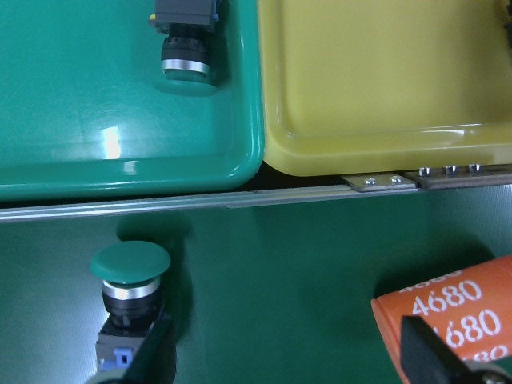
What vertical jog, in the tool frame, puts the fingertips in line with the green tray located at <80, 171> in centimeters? up: 6.1
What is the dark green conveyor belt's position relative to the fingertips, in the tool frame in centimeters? left: 0.2, up: 0.1, forward: 8.5
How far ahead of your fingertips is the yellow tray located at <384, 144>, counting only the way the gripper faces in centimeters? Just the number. 9.4
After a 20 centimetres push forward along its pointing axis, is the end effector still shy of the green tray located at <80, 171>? no
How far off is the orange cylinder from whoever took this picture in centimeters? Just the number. 22.5
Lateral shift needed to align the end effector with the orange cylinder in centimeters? right: 10.3
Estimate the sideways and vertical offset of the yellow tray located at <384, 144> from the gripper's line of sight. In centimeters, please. right: 7.1, up: 7.9
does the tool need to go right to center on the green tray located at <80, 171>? no
